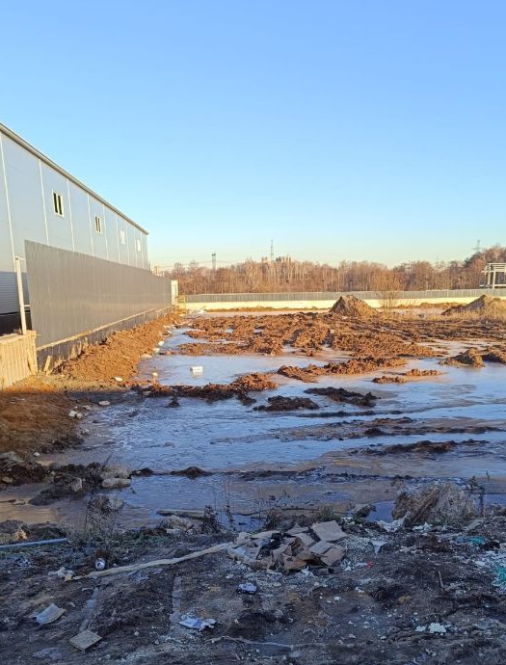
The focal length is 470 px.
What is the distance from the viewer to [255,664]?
281cm

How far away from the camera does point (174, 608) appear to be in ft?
11.4

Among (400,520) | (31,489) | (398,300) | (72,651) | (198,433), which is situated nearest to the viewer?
(72,651)

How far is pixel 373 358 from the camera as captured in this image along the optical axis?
18242mm

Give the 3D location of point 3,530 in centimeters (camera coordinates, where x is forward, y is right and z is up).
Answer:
(530, -278, -221)

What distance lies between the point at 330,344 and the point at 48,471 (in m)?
17.9

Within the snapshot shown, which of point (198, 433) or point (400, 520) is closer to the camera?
point (400, 520)

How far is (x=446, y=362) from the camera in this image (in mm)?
17354

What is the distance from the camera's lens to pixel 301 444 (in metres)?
8.72

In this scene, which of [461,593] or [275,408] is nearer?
[461,593]

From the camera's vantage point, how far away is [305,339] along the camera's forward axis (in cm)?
2439

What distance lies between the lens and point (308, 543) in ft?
14.2

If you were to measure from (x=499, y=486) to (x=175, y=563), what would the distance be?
4908 mm

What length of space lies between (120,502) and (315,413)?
5641mm

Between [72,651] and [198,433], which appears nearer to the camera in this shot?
[72,651]

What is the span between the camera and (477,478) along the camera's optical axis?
7.02 meters

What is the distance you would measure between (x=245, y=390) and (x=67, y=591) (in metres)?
9.28

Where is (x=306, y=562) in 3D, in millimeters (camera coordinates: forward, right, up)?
(4079, 456, -1978)

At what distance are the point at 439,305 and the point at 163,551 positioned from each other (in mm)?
57532

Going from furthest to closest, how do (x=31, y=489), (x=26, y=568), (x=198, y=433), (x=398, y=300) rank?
(x=398, y=300) > (x=198, y=433) > (x=31, y=489) > (x=26, y=568)

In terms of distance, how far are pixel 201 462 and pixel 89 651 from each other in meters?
4.82

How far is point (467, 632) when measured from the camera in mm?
2993

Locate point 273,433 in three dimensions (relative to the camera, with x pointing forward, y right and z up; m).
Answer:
(9.39, 0.40, -2.00)
